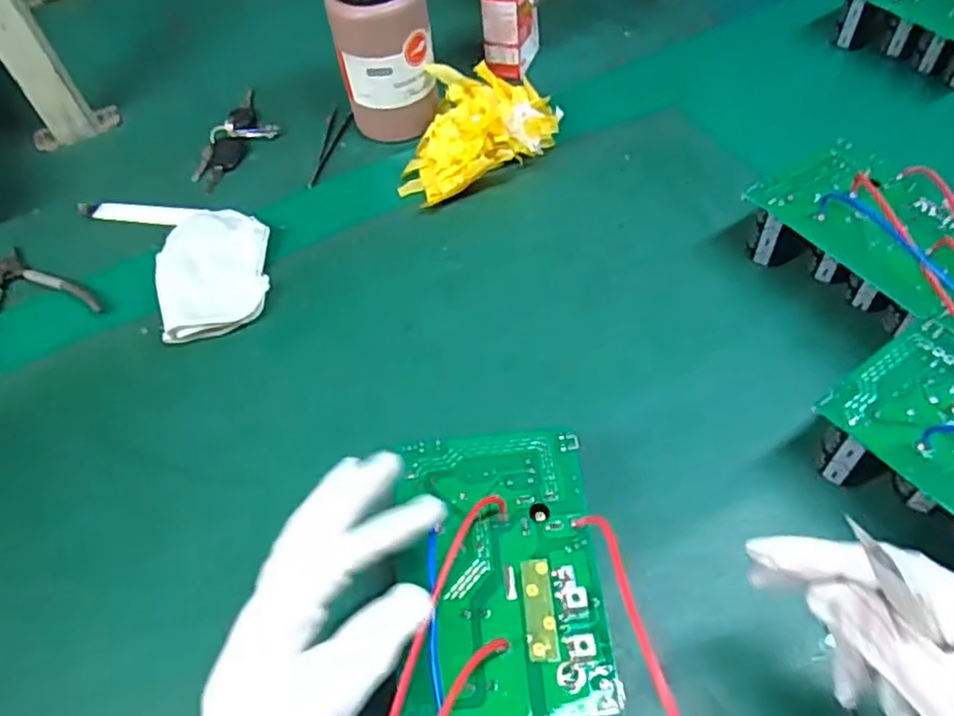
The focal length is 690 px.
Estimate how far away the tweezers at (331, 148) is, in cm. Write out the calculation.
Opposite edges: (350, 111), (307, 186)
Real span across the view ≈ 8.7 cm
Apparent span = sqrt((350 - 307)^2 + (186 - 111)^2) = 86 px
Depth = focal length * real span / apparent span = 690 * 8.7 / 86 = 69.8 cm
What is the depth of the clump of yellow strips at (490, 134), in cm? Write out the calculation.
Opposite edges: (399, 195), (561, 110)
Real span across the view ≈ 17.0 cm
Apparent span = sqrt((561 - 399)^2 + (195 - 110)^2) = 183 px
Depth = focal length * real span / apparent span = 690 * 17.0 / 183 = 64.1 cm
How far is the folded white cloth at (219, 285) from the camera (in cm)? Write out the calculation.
Opposite edges: (205, 210), (205, 338)
Real span across the view ≈ 10.8 cm
Apparent span = 338 - 210 = 128 px
Depth = focal length * real span / apparent span = 690 * 10.8 / 128 = 58.2 cm
